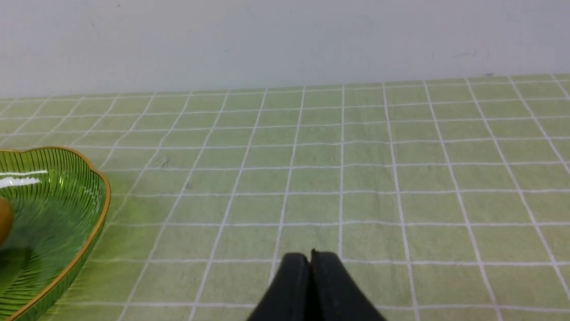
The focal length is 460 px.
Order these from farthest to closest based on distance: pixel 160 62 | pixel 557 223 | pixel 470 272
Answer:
pixel 160 62, pixel 557 223, pixel 470 272

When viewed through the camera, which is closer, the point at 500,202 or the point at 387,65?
the point at 500,202

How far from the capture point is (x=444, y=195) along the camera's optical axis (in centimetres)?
40.8

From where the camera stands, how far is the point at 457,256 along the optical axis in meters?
0.35

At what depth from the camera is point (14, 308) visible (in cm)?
32.9

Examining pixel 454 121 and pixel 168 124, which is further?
pixel 168 124

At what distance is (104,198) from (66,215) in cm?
6.7

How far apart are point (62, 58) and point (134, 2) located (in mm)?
135

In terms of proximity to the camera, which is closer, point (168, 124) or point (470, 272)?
point (470, 272)

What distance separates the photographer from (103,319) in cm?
32.9

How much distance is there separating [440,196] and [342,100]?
0.20 m

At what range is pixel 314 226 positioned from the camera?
390mm

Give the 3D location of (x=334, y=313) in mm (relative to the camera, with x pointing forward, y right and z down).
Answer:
(84, 9, 28)

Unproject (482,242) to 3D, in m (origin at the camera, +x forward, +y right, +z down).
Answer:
(0.358, 0.153, 0.064)

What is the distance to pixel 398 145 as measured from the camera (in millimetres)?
479

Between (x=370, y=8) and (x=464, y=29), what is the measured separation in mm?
115

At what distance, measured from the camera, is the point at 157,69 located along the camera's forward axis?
2.024 feet

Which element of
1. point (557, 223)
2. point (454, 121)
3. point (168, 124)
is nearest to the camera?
point (557, 223)

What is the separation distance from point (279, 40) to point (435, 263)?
34.5cm

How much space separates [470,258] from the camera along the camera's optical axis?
0.35 meters

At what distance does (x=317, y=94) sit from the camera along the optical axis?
591 mm

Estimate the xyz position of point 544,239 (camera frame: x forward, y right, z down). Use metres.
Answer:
(0.355, 0.200, 0.061)

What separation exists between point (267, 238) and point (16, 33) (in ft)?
1.48
